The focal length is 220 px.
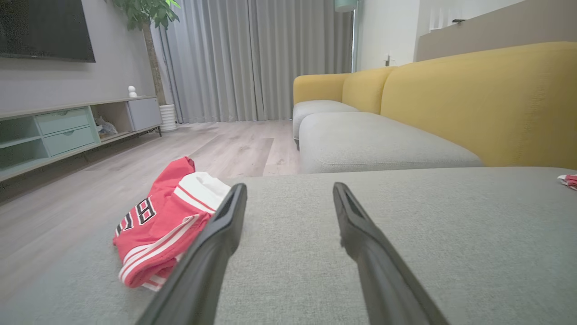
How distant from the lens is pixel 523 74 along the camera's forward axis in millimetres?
603

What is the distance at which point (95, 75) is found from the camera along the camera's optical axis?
2.15 m

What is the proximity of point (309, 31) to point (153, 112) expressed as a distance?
2.47 meters

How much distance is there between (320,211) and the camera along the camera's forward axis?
338 millimetres

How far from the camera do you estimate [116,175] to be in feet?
5.14

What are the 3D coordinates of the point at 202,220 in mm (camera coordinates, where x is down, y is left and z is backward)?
(58, 103, -261)

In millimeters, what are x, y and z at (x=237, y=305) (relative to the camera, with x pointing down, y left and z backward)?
(126, 48, -206)

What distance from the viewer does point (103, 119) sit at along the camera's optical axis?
7.346ft

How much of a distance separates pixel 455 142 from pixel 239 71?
10.883 feet

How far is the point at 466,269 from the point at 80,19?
3.06 meters

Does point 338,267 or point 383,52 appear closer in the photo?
point 338,267

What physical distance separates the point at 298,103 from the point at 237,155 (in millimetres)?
1359

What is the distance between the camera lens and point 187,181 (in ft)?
1.15

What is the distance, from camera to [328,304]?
203mm

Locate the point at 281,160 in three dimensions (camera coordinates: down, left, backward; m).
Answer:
(-0.092, 0.052, -1.743)

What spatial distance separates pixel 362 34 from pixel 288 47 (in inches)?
42.82

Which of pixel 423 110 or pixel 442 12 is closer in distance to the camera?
pixel 423 110

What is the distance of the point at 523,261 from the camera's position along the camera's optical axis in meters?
0.23

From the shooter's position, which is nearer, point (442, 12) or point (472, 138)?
point (472, 138)

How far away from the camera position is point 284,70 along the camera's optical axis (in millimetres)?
3451

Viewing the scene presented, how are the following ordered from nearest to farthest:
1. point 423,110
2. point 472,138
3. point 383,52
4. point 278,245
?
point 278,245, point 472,138, point 423,110, point 383,52

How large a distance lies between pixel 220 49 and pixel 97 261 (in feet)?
12.37

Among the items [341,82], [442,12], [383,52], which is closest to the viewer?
[442,12]
